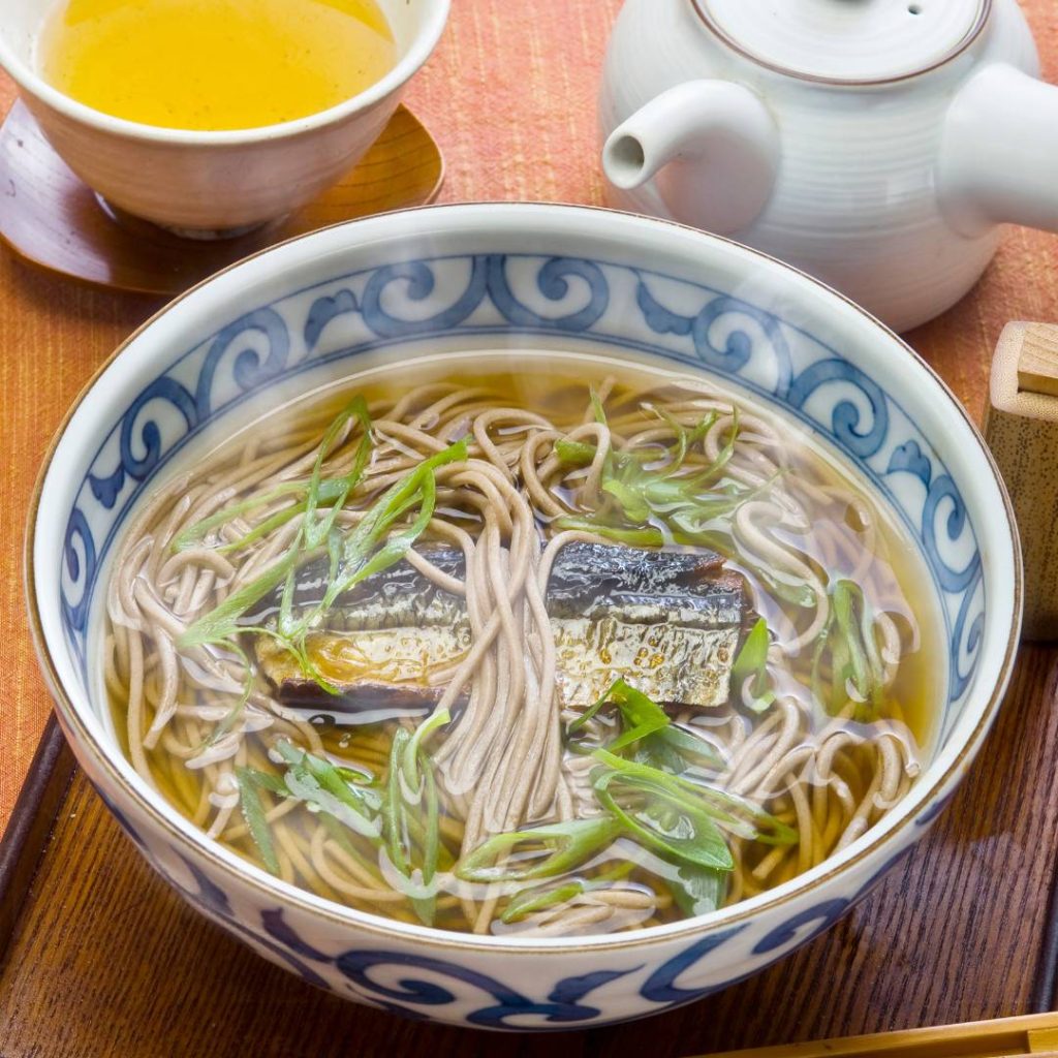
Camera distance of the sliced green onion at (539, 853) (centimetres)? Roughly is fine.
41 cm
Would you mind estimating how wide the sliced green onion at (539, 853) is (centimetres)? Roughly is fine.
1 cm
